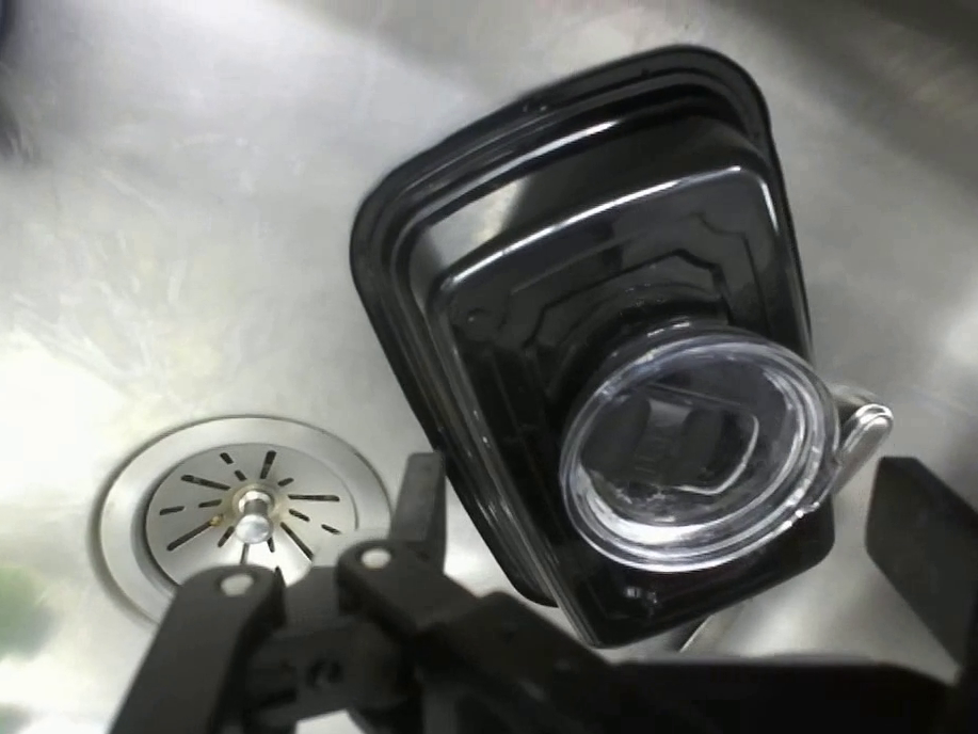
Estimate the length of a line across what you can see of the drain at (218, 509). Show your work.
Actual size ≈ 10.5 cm
Opposite edges: (99, 542), (369, 468)
Apparent size = √((369 − 99)² + (542 − 468)²) = 280 px
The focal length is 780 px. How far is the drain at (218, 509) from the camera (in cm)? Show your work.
Distance from the camera = focal length × actual size / apparent size = 780 × 10.5 / 280 = 29.2 cm
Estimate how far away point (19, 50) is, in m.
0.21
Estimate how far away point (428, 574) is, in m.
0.11
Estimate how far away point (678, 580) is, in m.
0.30
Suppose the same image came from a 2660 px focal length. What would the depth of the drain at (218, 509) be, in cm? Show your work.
Distance from the camera = focal length × actual size / apparent size = 2660 × 10.5 / 280 = 99.8 cm
